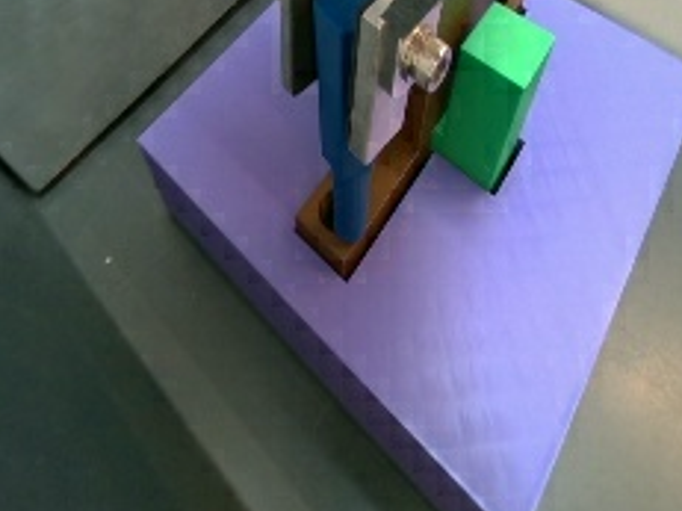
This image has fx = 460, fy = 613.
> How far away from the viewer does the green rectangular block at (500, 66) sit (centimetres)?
Judging by eye, the green rectangular block at (500, 66) is 19.4 cm from the camera.
